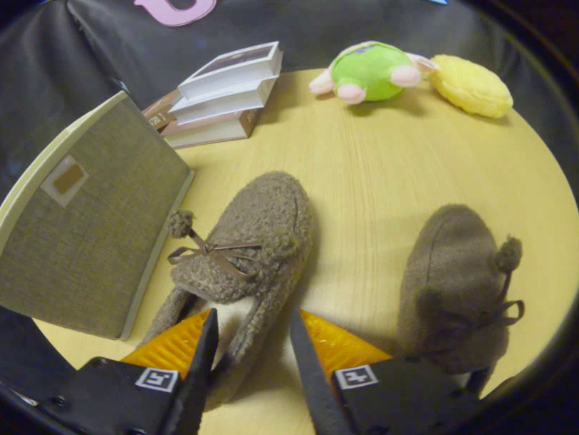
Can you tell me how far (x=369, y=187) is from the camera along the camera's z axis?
23.7cm

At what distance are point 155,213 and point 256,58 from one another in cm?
32.3

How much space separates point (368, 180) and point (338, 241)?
87 millimetres

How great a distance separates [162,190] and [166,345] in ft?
0.75

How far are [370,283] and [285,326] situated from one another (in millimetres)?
81

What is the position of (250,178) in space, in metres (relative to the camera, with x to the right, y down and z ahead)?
(-0.048, -0.056, 0.287)

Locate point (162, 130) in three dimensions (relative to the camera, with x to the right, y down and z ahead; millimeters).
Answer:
(-245, -202, 382)

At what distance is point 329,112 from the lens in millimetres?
336

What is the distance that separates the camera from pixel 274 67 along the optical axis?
0.30 meters

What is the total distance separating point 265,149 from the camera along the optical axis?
31.4 cm

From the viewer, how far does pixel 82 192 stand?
0.476ft

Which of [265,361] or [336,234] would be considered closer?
[265,361]

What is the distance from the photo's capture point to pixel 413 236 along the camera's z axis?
19.5cm

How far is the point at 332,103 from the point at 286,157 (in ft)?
0.54

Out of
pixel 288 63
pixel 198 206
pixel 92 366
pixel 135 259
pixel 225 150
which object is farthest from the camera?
pixel 288 63

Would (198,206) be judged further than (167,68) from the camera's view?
No

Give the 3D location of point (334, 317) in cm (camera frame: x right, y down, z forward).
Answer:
(3.8, 9.1, 17.0)

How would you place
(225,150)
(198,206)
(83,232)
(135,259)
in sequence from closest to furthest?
(83,232) < (135,259) < (198,206) < (225,150)

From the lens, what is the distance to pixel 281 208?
0.566 ft

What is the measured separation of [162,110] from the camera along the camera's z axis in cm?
34.6

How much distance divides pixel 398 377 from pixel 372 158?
0.26m

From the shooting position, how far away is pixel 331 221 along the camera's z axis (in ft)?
0.74

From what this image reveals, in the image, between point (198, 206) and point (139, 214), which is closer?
point (139, 214)
